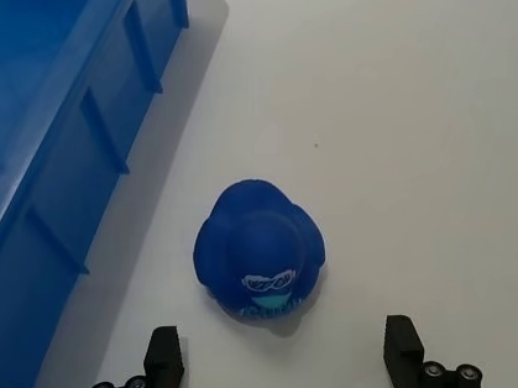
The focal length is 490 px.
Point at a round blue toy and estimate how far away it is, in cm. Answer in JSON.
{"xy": [257, 247], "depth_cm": 15.1}
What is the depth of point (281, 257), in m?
0.15
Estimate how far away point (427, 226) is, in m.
0.20
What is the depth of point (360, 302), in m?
0.19
